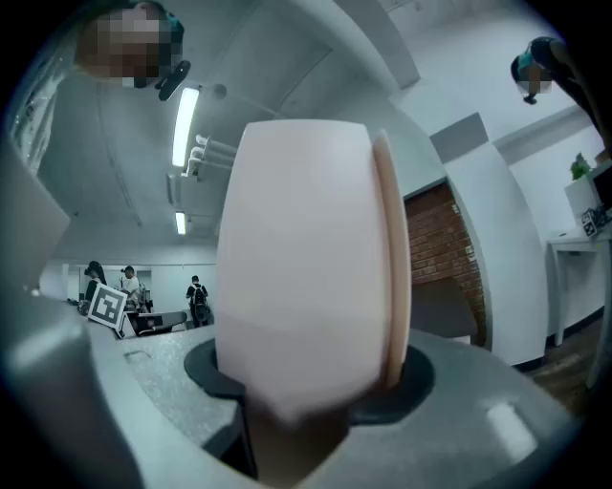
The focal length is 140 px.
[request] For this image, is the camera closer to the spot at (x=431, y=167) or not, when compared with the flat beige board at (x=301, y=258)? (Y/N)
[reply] N
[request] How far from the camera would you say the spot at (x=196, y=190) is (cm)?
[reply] 221.4 cm
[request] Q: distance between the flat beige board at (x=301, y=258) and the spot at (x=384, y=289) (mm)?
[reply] 44 mm
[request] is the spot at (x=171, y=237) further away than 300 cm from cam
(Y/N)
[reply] Y
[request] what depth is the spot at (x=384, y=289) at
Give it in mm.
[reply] 65 mm
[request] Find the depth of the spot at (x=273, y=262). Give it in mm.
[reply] 68 mm
